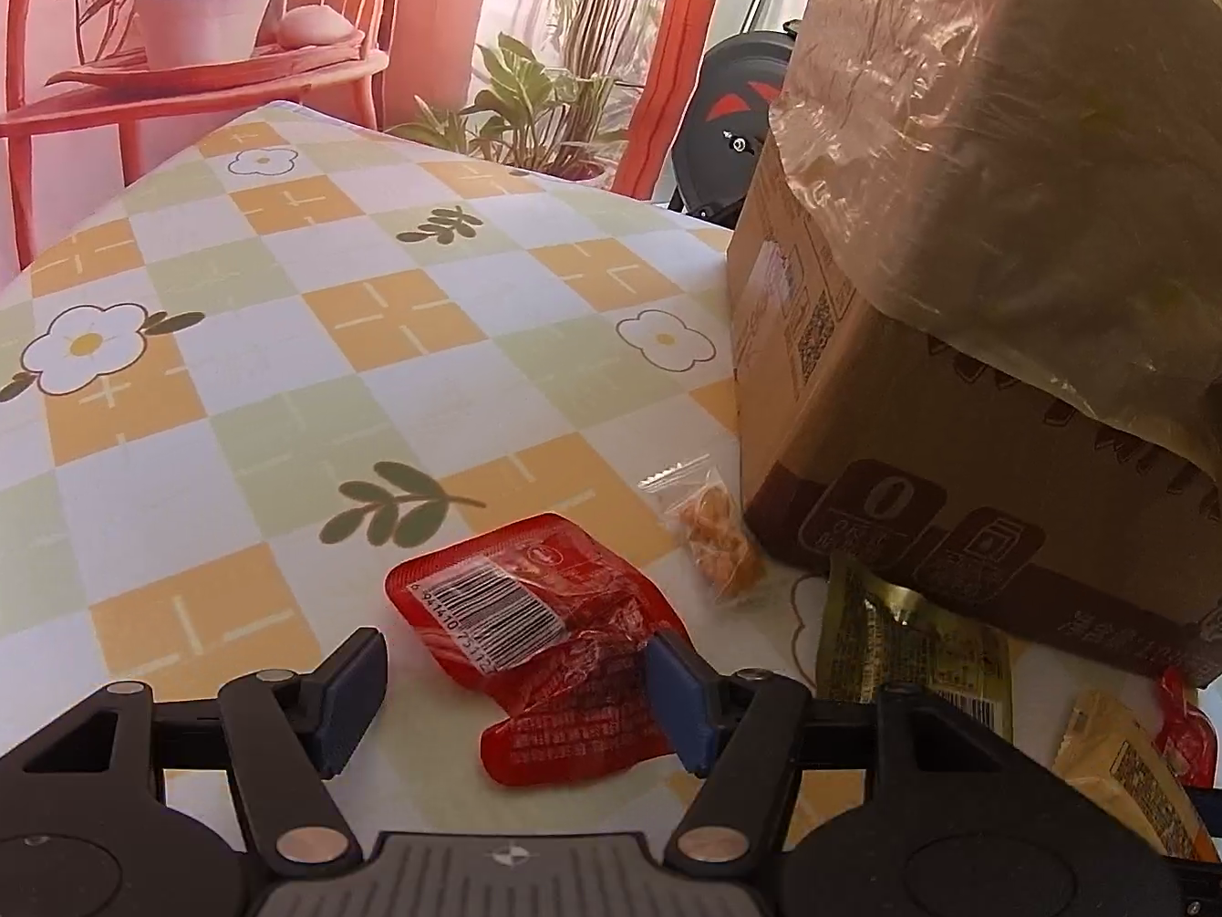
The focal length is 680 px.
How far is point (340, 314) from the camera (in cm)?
25.2
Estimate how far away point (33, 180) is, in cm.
51.7
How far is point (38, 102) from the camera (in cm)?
46.4
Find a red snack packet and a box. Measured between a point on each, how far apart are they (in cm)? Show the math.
Red snack packet: at (527, 613), depth ≈ 15.7 cm
Box: at (887, 448), depth ≈ 16.4 cm
Offset in the image plane ≈ 10.5 cm
Depth offset = 16.4 - 15.7 = 0.7 cm
Total distance = √(offset in the image plane² + depth offset²) = √(10.5² + 0.7²) = 10.5 cm
